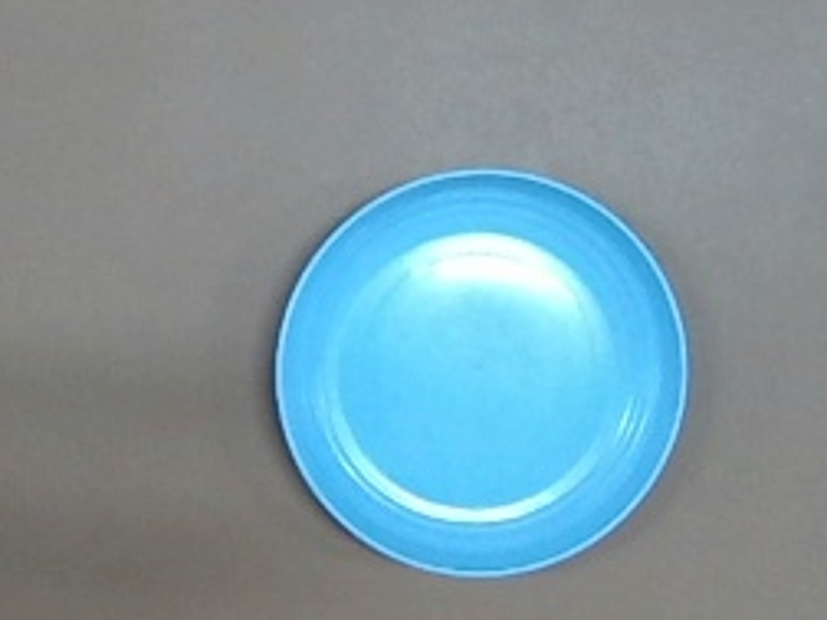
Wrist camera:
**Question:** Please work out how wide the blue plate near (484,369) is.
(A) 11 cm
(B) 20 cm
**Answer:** (B) 20 cm

